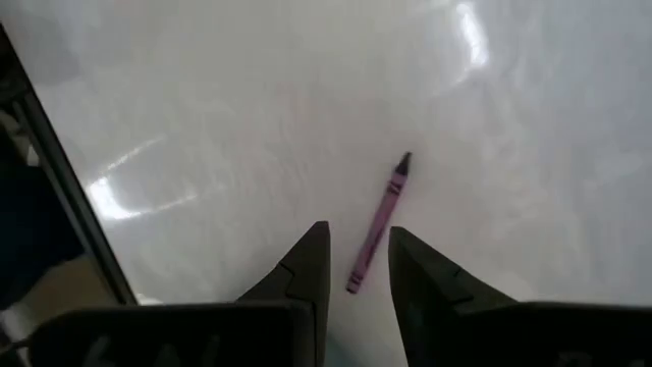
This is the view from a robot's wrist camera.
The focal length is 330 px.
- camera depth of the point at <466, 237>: 192mm
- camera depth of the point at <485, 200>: 186mm
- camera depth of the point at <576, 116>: 171mm
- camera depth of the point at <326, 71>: 187mm
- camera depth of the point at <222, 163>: 209mm
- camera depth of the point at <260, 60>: 192mm
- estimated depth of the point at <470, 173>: 185mm
